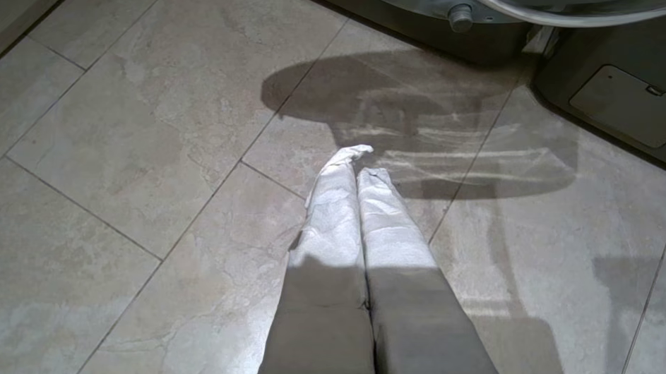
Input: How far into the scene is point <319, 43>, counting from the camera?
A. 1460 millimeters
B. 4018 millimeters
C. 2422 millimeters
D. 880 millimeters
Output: D
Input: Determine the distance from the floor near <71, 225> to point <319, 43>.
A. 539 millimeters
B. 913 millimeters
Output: A
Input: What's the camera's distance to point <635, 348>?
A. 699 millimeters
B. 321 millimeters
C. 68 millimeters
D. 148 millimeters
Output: A
